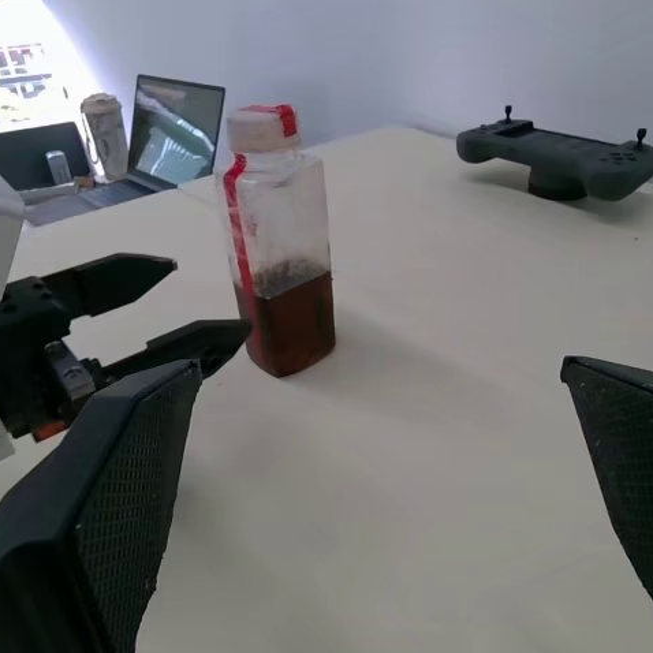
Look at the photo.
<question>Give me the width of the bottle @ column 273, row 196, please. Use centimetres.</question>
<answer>6.0</answer>
